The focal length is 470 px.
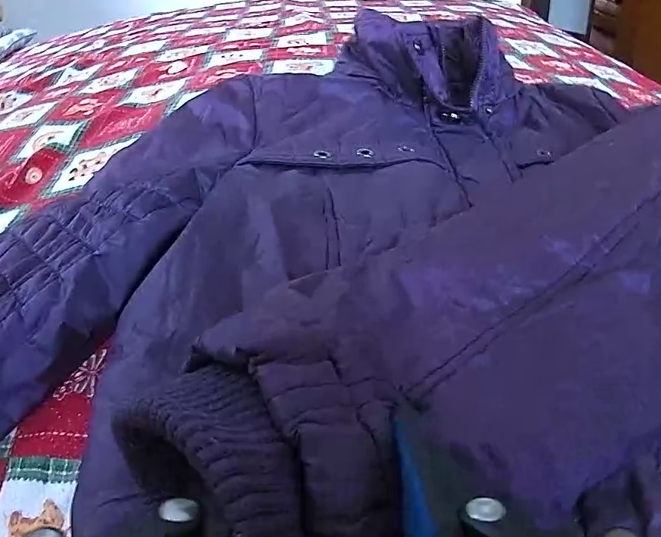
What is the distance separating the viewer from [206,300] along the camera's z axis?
19.2 cm

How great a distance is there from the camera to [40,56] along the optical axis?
0.917 metres

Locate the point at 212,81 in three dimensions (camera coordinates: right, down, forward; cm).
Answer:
(-13.9, -22.5, 51.3)

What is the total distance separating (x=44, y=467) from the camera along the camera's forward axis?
0.161m

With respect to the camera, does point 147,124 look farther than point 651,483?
Yes

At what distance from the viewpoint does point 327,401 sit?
10.7 centimetres

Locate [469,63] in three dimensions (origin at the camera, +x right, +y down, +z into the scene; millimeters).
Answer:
(112, -168, 342)

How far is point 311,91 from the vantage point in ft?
1.196

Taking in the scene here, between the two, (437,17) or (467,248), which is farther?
(437,17)

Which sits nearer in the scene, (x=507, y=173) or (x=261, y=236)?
(x=261, y=236)

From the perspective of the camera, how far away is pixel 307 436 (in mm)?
99

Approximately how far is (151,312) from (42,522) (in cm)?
10.4

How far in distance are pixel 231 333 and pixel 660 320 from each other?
143 mm

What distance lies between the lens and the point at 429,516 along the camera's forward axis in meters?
0.072

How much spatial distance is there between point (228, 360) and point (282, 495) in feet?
0.129

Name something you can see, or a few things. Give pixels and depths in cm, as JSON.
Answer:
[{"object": "purple padded jacket", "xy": [323, 204], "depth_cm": 25.5}]

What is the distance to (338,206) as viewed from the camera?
0.849ft

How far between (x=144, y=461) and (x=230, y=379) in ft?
0.131
